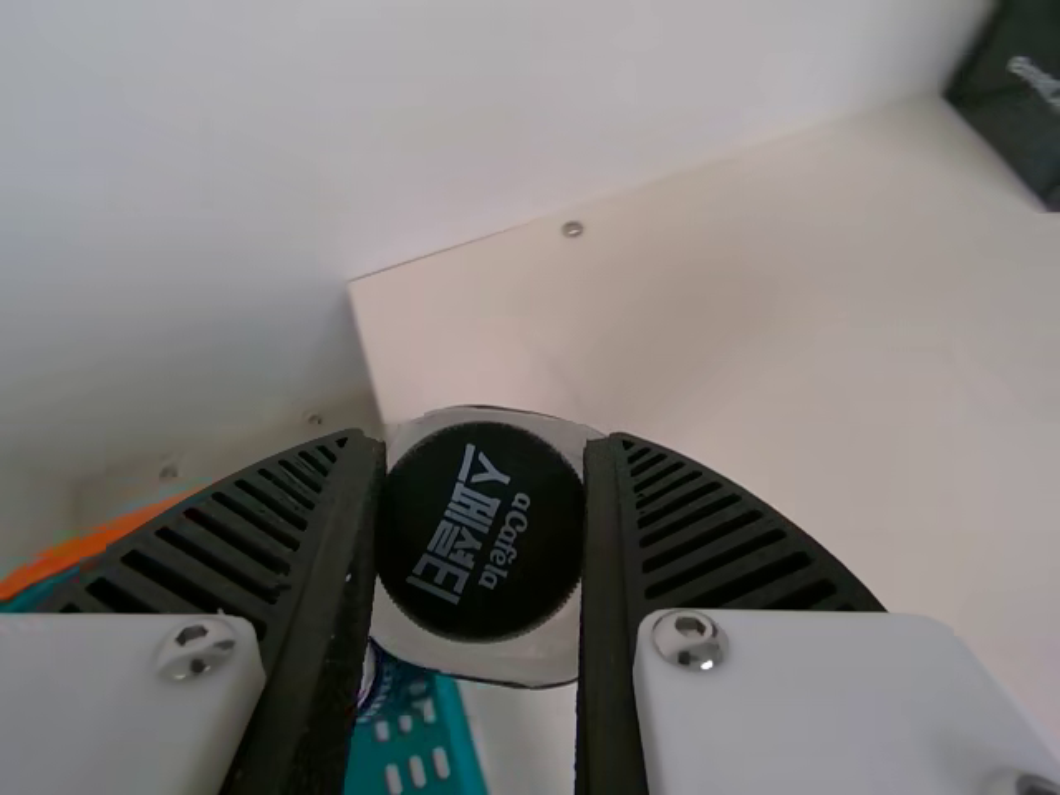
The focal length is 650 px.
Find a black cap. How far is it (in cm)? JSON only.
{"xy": [484, 504], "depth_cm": 11.3}
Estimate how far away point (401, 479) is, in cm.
11.5
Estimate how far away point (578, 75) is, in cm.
38.5
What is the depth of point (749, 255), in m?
0.46
